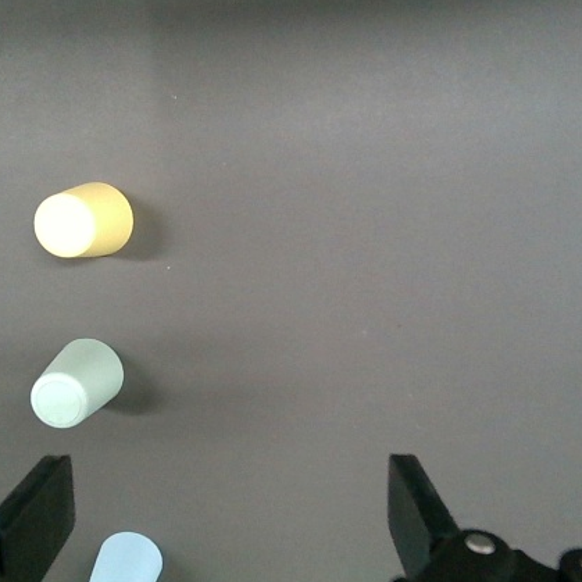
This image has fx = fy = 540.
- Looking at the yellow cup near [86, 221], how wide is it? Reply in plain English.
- About 69 millimetres, judging by the image.
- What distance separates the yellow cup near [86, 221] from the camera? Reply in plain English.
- About 474 millimetres.
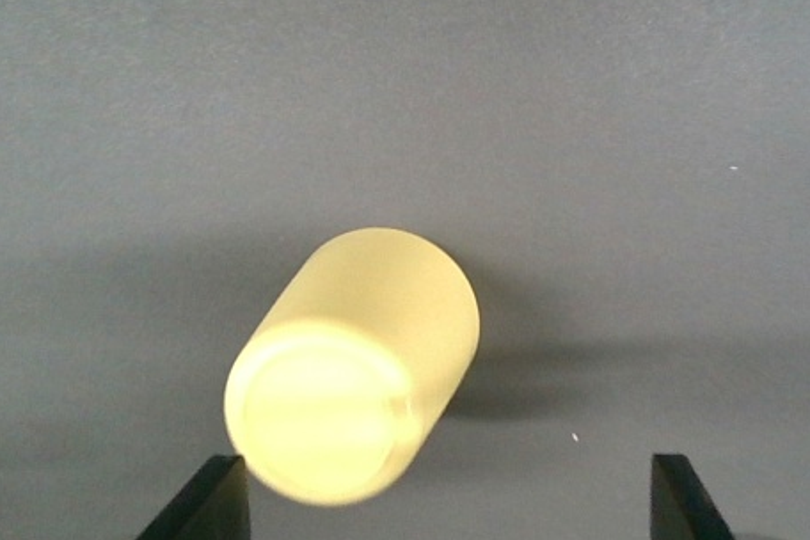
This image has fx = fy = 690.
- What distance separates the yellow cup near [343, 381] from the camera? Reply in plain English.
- About 185 millimetres.
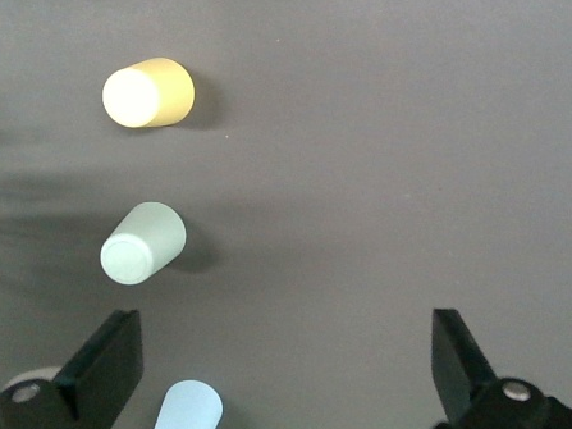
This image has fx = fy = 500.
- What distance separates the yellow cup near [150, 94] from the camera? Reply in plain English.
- About 473 millimetres.
